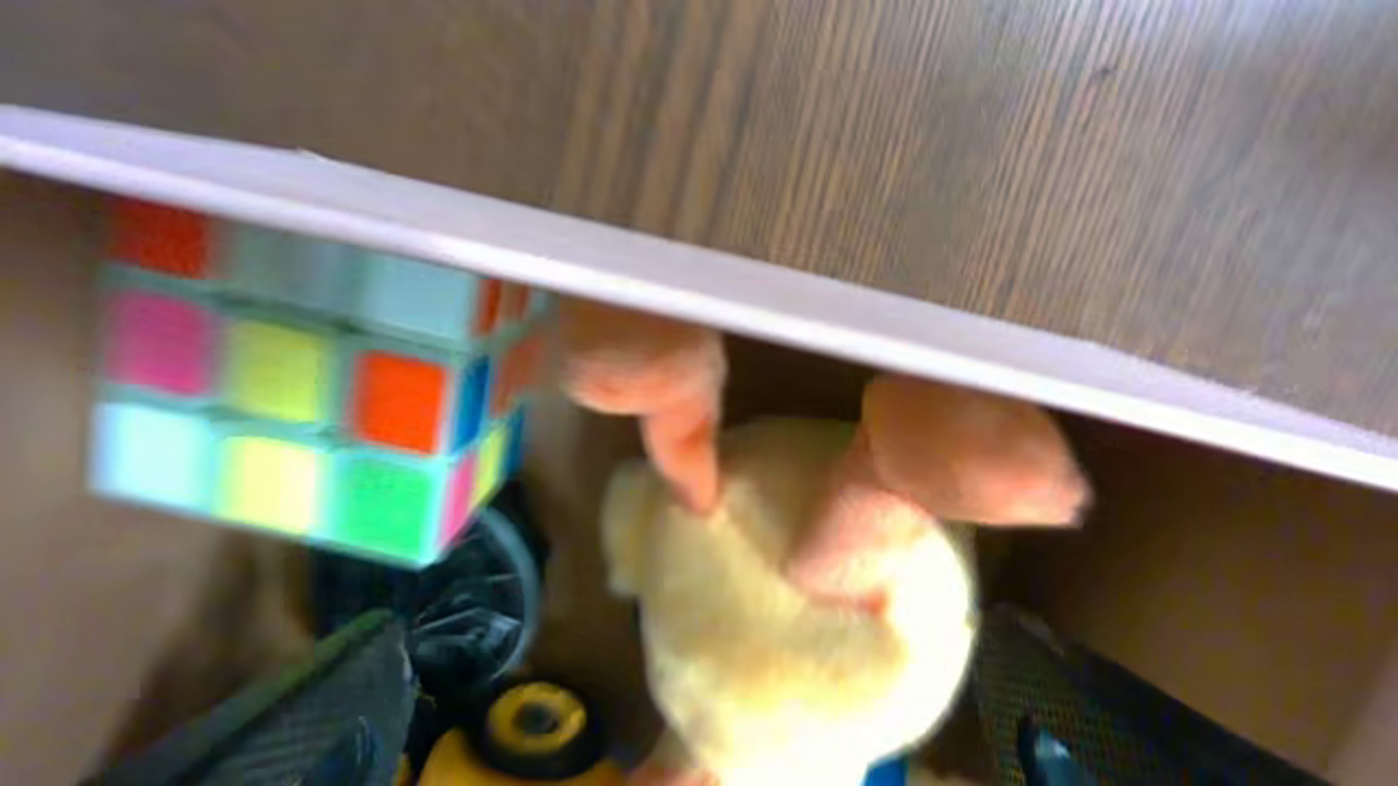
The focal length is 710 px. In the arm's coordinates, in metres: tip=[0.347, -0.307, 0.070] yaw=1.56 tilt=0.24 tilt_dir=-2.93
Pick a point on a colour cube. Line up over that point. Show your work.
Colour cube: pixel (322, 363)
Spot straight below the gripper: (705, 567)
Gap right in the picture ~ -0.060 m
Gap up in the picture ~ 0.033 m
Picture right, in the arm's axes = (cos(yaw), sin(yaw)) = (cos(1.56), sin(1.56)) = (0.011, 1.000)
Picture up, in the arm's axes = (-sin(yaw), cos(yaw)) = (-1.000, 0.011)
Move = gap right * picture right + gap up * picture up = -0.060 * (0.011, 1.000) + 0.033 * (-1.000, 0.011) = (-0.034, -0.060) m
Target = tip + move = (0.347, -0.307) + (-0.034, -0.060) = (0.313, -0.367) m
Length of the move = sqrt((-0.034)**2 + (-0.060)**2) = 0.069 m
Lined up already (within 0.02 m)? 0.069 >= 0.02, so no
